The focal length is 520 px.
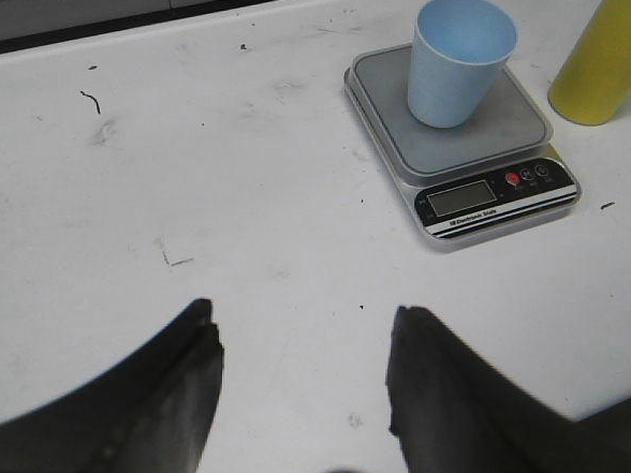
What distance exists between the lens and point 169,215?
16.96 inches

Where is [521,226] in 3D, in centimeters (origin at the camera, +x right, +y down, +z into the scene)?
(17.0, -0.8, 43.7)

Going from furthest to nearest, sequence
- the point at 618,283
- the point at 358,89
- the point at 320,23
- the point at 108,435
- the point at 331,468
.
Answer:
the point at 320,23 > the point at 358,89 > the point at 618,283 > the point at 331,468 > the point at 108,435

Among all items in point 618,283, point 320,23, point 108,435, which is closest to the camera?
point 108,435

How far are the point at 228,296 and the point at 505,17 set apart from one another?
29.5 centimetres

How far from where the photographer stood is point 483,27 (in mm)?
405

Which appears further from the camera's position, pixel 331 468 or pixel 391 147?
pixel 391 147

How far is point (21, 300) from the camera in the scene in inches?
15.28

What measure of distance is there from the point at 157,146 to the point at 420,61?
0.777 feet

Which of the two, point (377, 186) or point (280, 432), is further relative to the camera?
point (377, 186)

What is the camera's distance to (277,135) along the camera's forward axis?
1.571 ft

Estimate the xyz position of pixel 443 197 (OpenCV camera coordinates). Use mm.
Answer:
(104, -31, 426)

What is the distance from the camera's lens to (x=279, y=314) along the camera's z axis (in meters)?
0.393

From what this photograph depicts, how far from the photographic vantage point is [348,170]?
18.20 inches

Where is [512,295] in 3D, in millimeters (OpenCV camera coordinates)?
(152, 45, 410)

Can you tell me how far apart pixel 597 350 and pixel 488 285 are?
0.087 m

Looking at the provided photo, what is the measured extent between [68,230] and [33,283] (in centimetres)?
4.9

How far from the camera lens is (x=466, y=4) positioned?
40.1cm

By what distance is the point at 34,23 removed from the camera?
509 millimetres

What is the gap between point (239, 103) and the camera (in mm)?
496

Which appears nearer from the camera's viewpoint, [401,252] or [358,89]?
[401,252]

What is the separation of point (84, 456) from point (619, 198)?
1.638ft

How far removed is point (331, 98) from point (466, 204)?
17.2 centimetres
